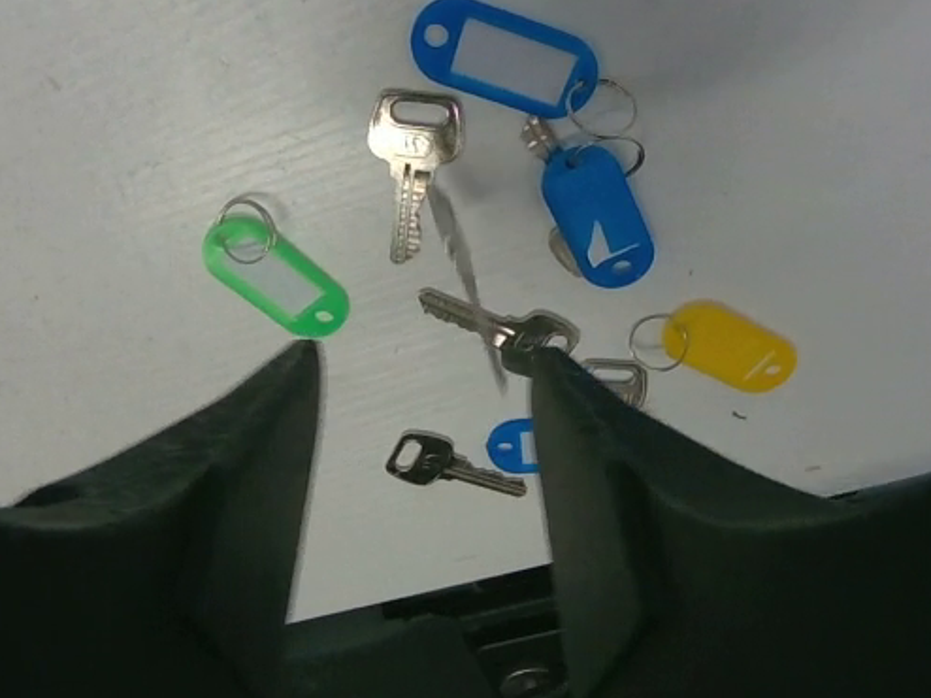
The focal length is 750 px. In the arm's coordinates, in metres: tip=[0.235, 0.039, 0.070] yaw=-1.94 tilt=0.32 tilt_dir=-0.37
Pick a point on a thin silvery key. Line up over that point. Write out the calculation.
Thin silvery key: pixel (541, 329)
Spot straight below the gripper: (427, 201)
Error right in the image ≈ 0.037 m
Error up in the image ≈ -0.045 m
Image right, in the arm's axes = (cos(yaw), sin(yaw)) = (cos(-1.94), sin(-1.94)) = (-0.361, -0.933)
Image up, in the arm's axes = (-sin(yaw), cos(yaw)) = (0.933, -0.361)
Move = error right × image right + error up × image up = 0.037 × (-0.361, -0.933) + (-0.045) × (0.933, -0.361) = (-0.055, -0.018) m
New position = tip + move = (0.235, 0.039) + (-0.055, -0.018) = (0.180, 0.021) m
Length of the move = √((-0.055)² + (-0.018)²) = 0.058 m
Lined up before moving (within 0.02 m)? 0.058 ≥ 0.02, so no
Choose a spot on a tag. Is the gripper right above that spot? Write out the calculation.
Tag: pixel (281, 285)
Spot straight below the gripper: (427, 201)
Error right in the image ≈ -0.044 m
Error up in the image ≈ -0.029 m
Image right, in the arm's axes = (cos(yaw), sin(yaw)) = (cos(-1.94), sin(-1.94)) = (-0.361, -0.933)
Image up, in the arm's axes = (-sin(yaw), cos(yaw)) = (0.933, -0.361)
Move = error right × image right + error up × image up = -0.044 × (-0.361, -0.933) + (-0.029) × (0.933, -0.361) = (-0.011, 0.052) m
New position = tip + move = (0.235, 0.039) + (-0.011, 0.052) = (0.224, 0.091) m
Length of the move = √((-0.011)² + 0.052²) = 0.053 m
Lined up (within 0.02 m)? 0.053 ≥ 0.02, so no
